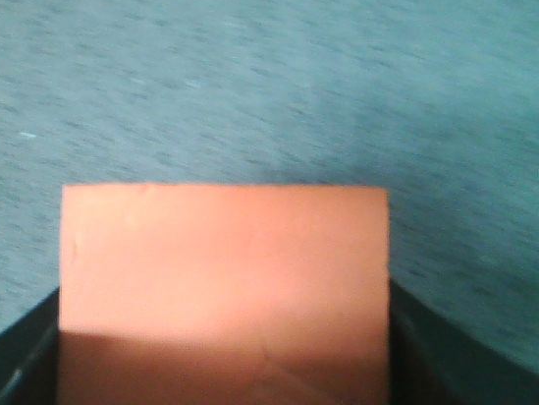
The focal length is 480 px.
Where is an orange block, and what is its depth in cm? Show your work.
Location: (206, 294)
Edges: (60, 294), (388, 294)
Size in the image = 388 - 60 = 328 px
Actual size: about 5.6 cm
Depth = focal length * actual size / size in the image = 480 * 5.6 / 328 = 8.2 cm
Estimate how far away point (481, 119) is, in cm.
21.6
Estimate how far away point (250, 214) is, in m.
0.086
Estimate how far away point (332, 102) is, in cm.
22.9
